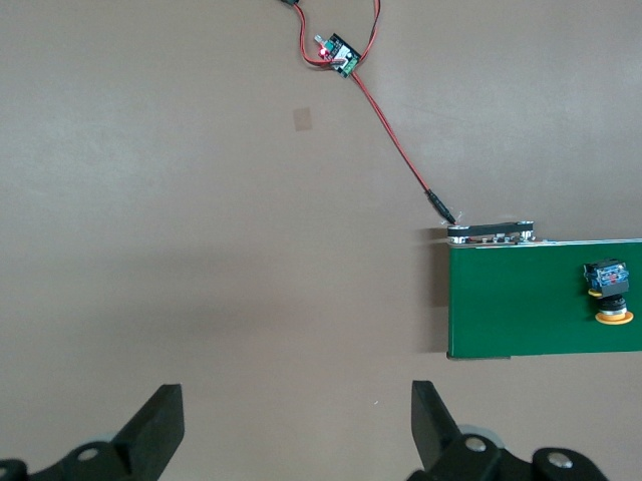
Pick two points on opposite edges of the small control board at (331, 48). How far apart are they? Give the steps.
True size ≈ 6.6 cm
Opposite edges: (316, 35), (353, 67)
Apparent size = √((353 − 316)² + (67 − 35)²) = 49 px
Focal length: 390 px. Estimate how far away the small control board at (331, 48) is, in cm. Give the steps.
Distance from the camera = focal length × true size ÷ apparent size = 390 × 6.6 ÷ 49 = 52.5 cm
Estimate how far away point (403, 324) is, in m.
0.581
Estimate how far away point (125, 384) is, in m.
0.601
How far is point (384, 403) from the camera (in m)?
0.600
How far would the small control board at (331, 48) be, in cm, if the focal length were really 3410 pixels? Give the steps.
Distance from the camera = focal length × true size ÷ apparent size = 3410 × 6.6 ÷ 49 = 459.3 cm
